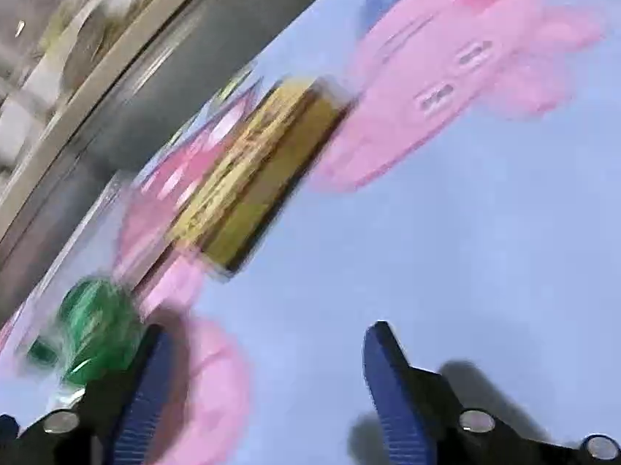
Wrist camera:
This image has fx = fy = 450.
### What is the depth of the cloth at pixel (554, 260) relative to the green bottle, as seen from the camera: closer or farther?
closer

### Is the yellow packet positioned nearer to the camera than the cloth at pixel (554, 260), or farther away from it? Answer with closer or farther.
farther

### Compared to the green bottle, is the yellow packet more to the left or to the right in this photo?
right

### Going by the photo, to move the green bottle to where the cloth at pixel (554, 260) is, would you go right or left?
right

